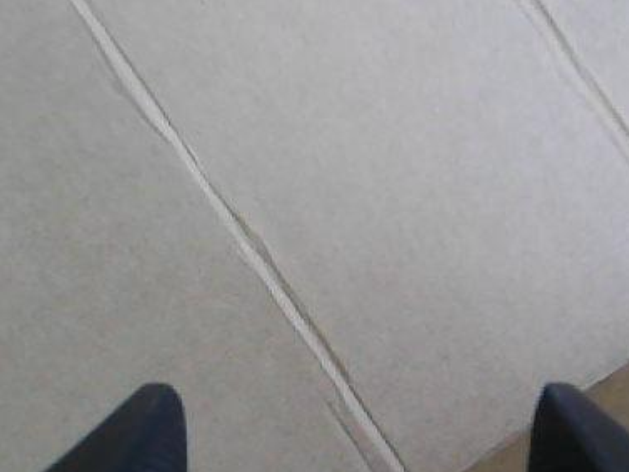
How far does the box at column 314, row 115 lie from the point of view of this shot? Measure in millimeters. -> 224 mm
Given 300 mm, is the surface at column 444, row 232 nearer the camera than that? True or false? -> true
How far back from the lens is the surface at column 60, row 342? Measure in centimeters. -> 23.5 cm
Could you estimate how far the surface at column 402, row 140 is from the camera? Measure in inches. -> 8.7 in
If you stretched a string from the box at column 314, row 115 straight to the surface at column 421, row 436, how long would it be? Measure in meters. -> 0.092 m
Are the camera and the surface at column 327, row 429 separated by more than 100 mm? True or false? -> true
